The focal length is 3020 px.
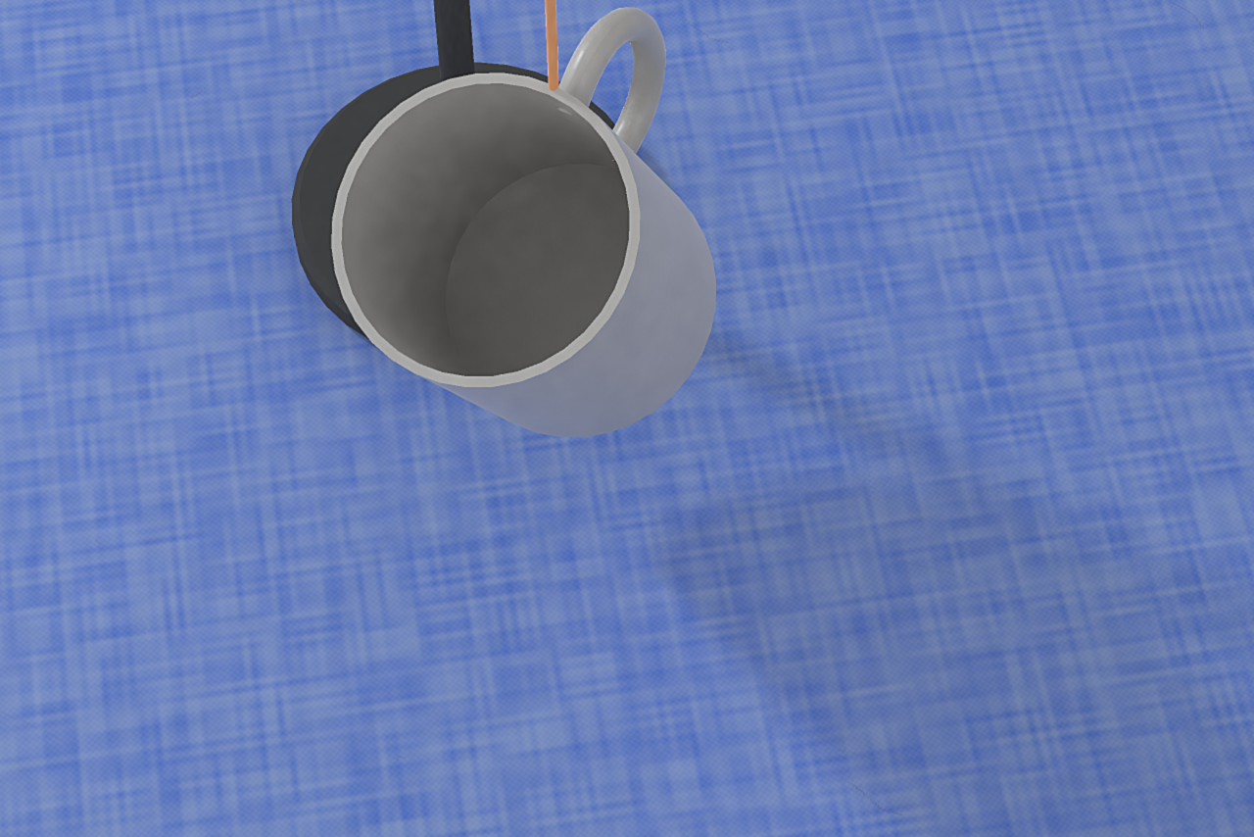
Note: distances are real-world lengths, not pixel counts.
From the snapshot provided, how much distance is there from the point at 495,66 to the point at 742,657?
9.50 inches

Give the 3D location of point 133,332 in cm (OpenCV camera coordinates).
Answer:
(-16.7, -2.9, 102.3)

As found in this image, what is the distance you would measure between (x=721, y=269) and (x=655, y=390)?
4.77 inches

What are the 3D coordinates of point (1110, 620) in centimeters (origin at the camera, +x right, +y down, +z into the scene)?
(15.5, 6.5, 96.5)

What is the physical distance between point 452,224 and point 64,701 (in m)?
0.193

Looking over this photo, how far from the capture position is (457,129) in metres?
0.892

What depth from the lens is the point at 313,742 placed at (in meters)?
0.943

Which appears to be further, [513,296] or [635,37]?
[513,296]

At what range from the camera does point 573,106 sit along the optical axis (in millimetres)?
847

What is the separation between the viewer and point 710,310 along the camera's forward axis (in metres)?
0.938

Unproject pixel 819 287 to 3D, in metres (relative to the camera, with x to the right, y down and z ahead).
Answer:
(0.066, -0.045, 1.032)

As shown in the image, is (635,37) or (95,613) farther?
(95,613)

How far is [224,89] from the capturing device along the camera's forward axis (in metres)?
1.077

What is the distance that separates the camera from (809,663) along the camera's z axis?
0.957m

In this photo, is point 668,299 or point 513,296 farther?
point 513,296

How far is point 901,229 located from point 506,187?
15.8cm

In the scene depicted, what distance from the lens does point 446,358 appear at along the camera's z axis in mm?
935

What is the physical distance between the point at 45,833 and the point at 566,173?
0.857 feet

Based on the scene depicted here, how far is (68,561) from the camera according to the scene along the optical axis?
977mm

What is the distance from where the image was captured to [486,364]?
95.4 centimetres

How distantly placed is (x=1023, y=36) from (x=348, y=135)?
0.808 feet
